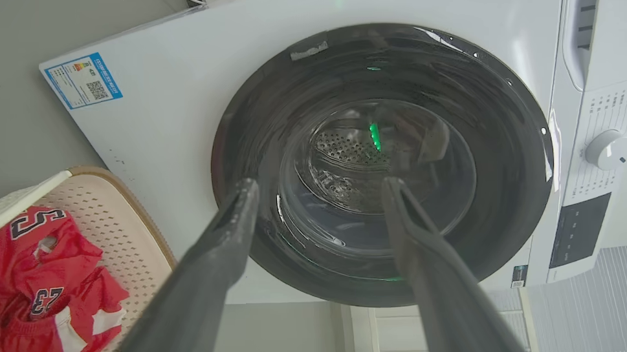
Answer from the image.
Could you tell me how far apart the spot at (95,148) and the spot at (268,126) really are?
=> ~33.8 centimetres
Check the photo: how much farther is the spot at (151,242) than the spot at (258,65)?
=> ~9.2 centimetres
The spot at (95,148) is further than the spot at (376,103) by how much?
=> ~12.6 centimetres
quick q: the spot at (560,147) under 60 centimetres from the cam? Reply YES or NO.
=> YES
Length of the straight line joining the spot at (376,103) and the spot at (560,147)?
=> ~27.4 centimetres
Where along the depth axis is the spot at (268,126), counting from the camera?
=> ~45.0 centimetres
